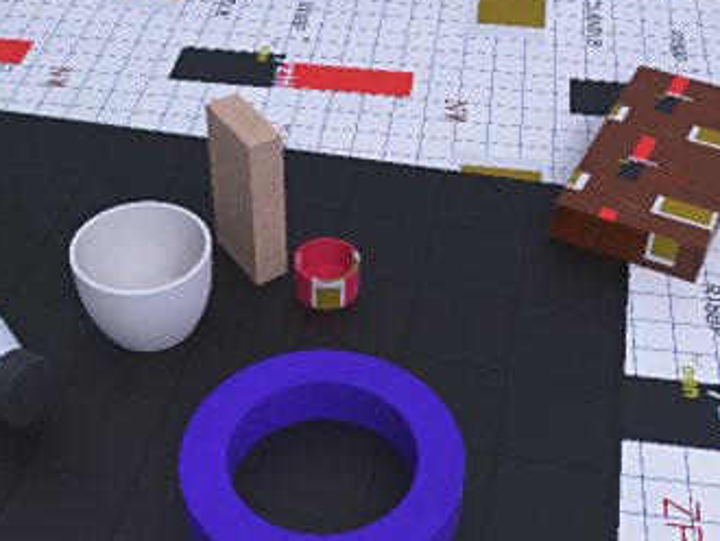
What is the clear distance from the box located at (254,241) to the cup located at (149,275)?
approx. 0.02 metres

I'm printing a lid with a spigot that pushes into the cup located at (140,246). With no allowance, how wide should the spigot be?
approx. 0.06 metres

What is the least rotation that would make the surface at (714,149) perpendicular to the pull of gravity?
approx. 0 degrees

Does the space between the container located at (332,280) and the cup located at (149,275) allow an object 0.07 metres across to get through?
no

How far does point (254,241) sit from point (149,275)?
approx. 0.06 metres

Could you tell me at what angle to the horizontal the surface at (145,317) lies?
approx. 84 degrees

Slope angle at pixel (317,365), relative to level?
approx. 0 degrees

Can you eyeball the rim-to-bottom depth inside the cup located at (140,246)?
approx. 0.04 metres

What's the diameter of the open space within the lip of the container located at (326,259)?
approx. 0.03 metres

